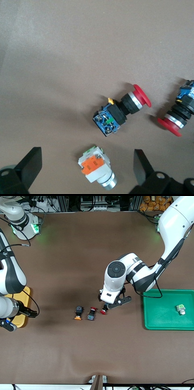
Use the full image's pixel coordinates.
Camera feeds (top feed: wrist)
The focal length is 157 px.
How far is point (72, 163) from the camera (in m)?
0.255
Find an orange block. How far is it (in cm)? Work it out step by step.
Pixel: (96, 171)
Edge pixels: (86, 178), (109, 161)
Size in the image = sqrt((109 - 86)**2 + (178 - 161)**2) = 29 px
Actual size ~ 4.1 cm
Depth = focal length * actual size / size in the image = 157 * 4.1 / 29 = 22.2 cm
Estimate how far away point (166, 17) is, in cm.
21.6
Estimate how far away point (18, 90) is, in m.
0.235
